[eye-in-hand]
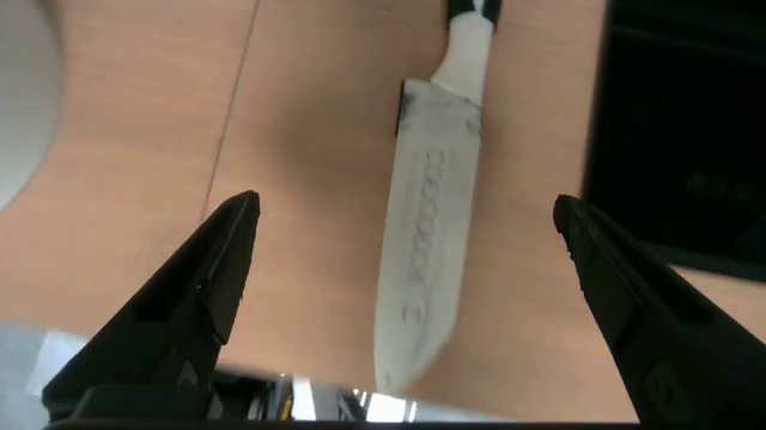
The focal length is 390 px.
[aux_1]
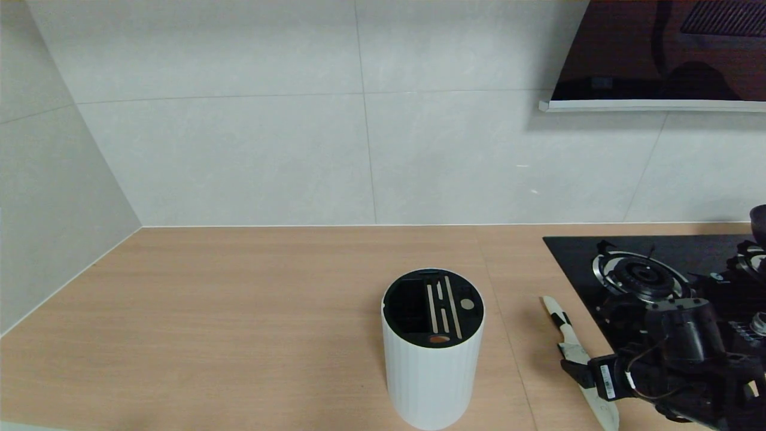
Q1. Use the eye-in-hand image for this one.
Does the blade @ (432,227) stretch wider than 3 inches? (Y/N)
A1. N

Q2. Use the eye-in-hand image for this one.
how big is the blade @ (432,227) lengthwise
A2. 5.8 inches

